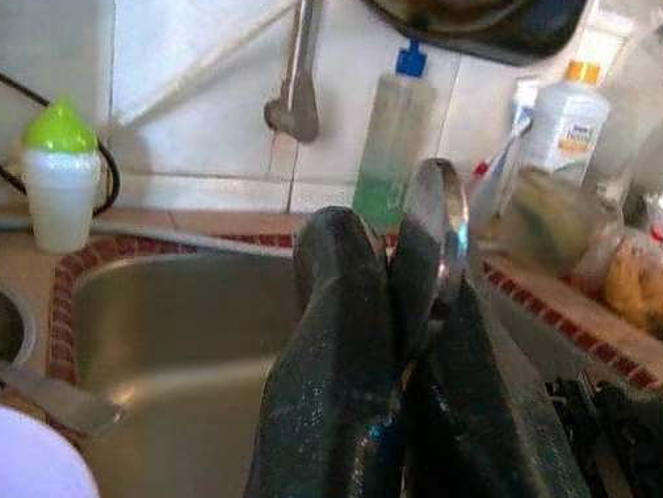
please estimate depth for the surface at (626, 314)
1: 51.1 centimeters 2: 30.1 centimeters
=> 1
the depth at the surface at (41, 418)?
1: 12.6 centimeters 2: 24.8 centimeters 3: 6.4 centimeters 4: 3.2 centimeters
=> 2
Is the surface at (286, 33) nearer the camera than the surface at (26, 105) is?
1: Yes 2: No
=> 2
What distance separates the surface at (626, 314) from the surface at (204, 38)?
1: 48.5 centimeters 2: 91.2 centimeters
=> 1
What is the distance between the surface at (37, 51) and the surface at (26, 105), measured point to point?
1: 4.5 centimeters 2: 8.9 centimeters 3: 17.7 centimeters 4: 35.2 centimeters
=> 1
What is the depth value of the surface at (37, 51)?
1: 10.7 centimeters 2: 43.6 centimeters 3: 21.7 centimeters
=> 2
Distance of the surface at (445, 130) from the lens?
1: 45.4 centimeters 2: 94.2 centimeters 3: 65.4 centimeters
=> 3
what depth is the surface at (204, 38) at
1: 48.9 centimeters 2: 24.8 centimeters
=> 1
